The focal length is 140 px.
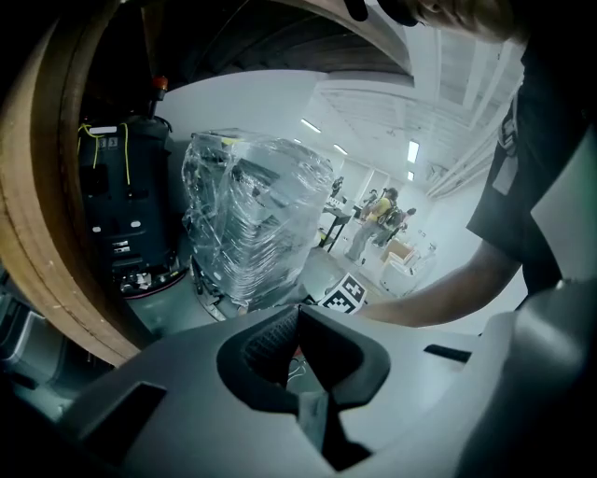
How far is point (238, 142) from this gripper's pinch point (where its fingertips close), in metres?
0.44

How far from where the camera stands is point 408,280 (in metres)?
2.30

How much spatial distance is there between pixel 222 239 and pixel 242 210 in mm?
185

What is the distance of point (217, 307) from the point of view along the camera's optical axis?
86.7 cm

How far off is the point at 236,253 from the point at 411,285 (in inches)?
123.21

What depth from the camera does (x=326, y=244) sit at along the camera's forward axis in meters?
2.57

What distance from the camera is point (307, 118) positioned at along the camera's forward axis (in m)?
3.29

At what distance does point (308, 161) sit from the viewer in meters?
0.53

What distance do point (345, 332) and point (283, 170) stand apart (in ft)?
1.57

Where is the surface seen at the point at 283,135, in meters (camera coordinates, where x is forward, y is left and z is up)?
(1.761, 0.225, 1.445)

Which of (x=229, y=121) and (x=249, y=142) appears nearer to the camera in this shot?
(x=249, y=142)

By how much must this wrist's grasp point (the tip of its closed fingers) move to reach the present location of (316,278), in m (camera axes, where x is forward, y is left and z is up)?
(1.616, -0.217, -0.479)

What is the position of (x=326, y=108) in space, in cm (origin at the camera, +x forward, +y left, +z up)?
(275.5, -69.9, 318.3)

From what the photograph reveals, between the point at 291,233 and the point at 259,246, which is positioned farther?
the point at 291,233

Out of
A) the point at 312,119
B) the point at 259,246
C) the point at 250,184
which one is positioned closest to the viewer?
the point at 250,184

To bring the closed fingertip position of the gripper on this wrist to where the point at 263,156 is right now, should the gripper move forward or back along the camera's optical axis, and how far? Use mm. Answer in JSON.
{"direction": "forward", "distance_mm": 278}

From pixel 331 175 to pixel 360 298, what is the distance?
65.6 centimetres

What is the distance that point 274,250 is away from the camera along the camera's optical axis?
0.65 m

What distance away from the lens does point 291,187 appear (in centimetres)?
50.2

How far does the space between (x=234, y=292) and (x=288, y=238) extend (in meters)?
0.42

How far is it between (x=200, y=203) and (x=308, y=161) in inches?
19.62

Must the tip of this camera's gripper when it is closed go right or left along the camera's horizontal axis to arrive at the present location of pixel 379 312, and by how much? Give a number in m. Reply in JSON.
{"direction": "right", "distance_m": 0.162}

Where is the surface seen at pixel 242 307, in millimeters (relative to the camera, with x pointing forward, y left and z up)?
(851, 375, -478)

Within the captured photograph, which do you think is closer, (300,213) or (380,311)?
(380,311)

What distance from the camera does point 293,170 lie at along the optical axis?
1.570ft

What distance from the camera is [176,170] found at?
110.1cm

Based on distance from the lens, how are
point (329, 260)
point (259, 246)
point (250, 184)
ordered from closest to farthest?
point (250, 184)
point (259, 246)
point (329, 260)
